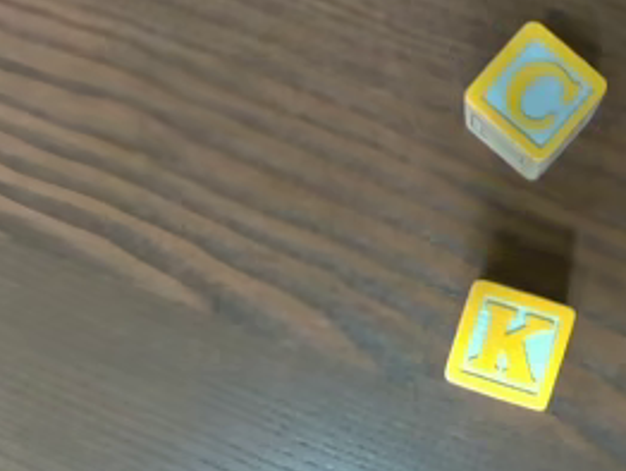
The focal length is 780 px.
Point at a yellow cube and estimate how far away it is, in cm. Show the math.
Position in the image: (514, 323)
Opposite edges: (493, 394), (526, 294)
Size in pixels = sqrt((526 - 493)^2 + (394 - 294)^2) = 105 px
Physical size: about 2.9 cm
Depth = focal length * physical size / size in pixels = 780 * 2.9 / 105 = 21.5 cm
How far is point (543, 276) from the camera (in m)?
0.246
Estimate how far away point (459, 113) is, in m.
0.248
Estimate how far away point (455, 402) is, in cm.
24.9
